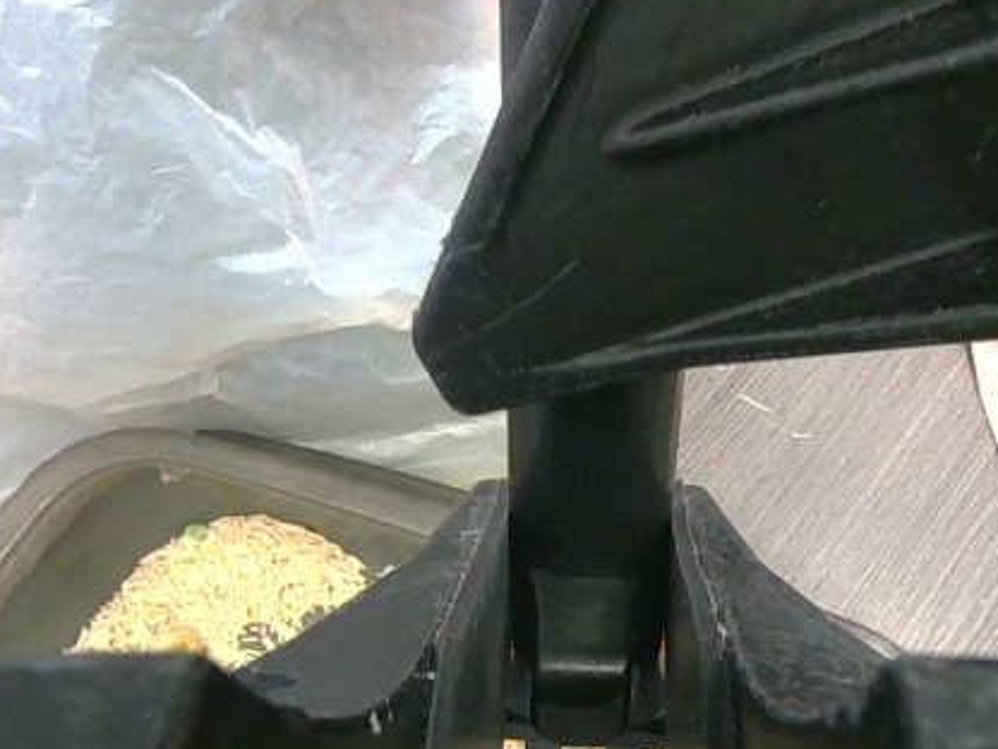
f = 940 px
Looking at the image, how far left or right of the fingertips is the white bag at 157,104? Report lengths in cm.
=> 10.0 left
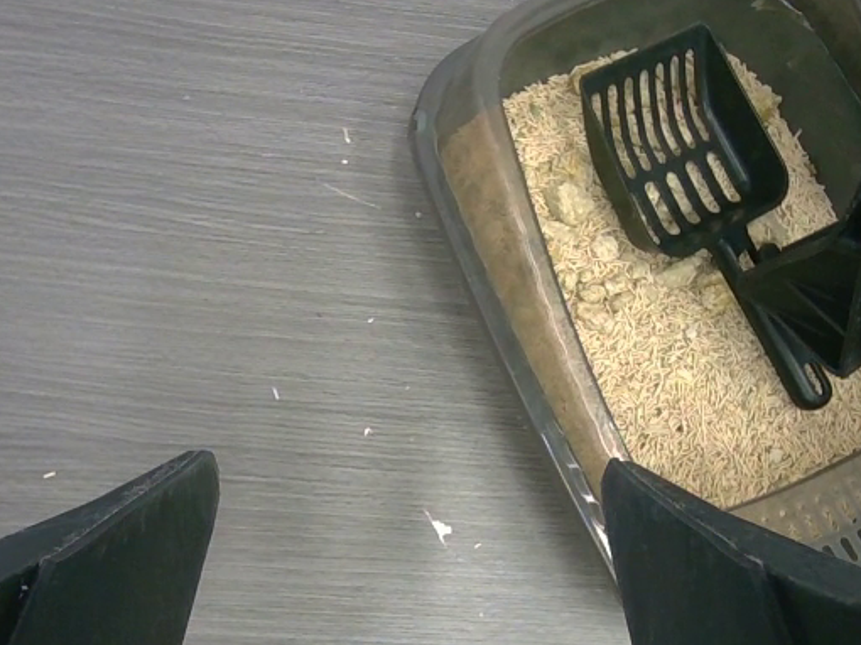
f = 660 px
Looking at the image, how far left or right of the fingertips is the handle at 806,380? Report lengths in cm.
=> 21.9 right
